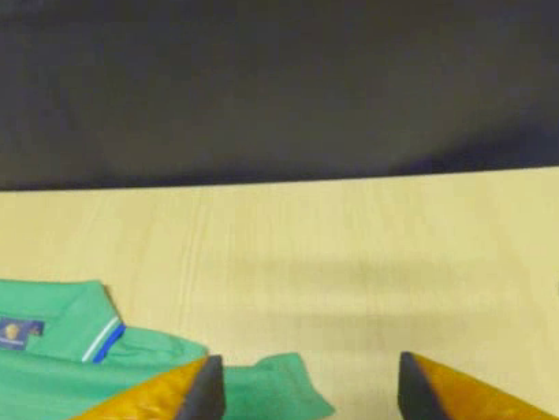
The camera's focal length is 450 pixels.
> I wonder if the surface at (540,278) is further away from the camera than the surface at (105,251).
No
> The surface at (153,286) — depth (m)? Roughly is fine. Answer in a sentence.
Relative to the camera, the surface at (153,286) sits at a depth of 0.29 m.
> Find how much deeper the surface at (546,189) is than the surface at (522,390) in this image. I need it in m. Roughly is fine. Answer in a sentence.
The camera's distance to the surface at (546,189) is greater than its distance to the surface at (522,390) by 0.11 m.
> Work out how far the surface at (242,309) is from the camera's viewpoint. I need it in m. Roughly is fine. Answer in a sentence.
The depth of the surface at (242,309) is 0.28 m.
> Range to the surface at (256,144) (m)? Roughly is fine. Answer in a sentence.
The camera is separated from the surface at (256,144) by 0.33 m.
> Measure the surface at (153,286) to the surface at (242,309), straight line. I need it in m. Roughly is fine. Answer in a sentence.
Between the surface at (153,286) and the surface at (242,309), the distance is 0.07 m.
